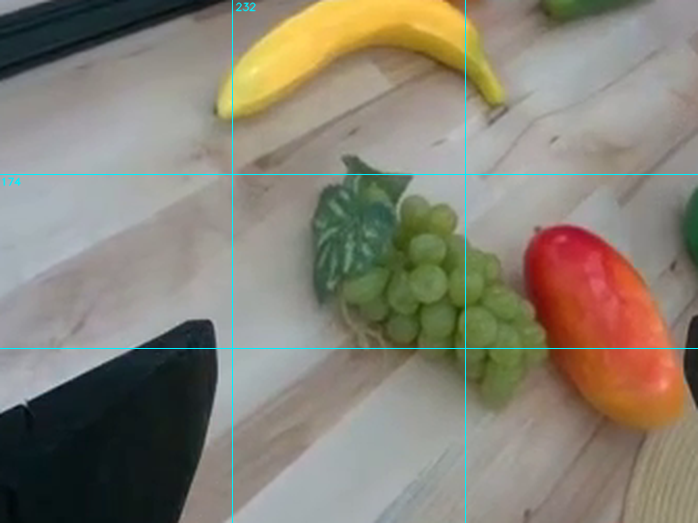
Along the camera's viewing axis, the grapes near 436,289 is 314 millimeters out.
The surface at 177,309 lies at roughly 314 millimeters from the camera.
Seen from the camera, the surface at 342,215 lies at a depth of 333 millimeters.
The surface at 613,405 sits 344 millimeters from the camera.
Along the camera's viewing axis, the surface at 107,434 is 77 millimeters out.
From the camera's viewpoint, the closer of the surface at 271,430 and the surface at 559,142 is the surface at 271,430.
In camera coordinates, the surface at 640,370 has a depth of 335 millimeters.
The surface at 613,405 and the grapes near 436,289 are 118 millimeters apart.
